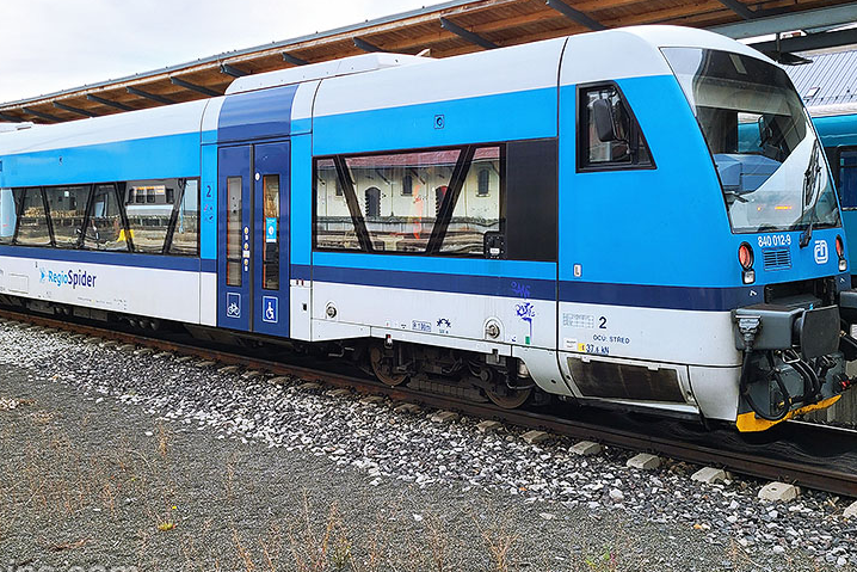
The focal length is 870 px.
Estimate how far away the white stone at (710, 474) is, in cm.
639.1
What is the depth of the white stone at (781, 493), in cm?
601.2
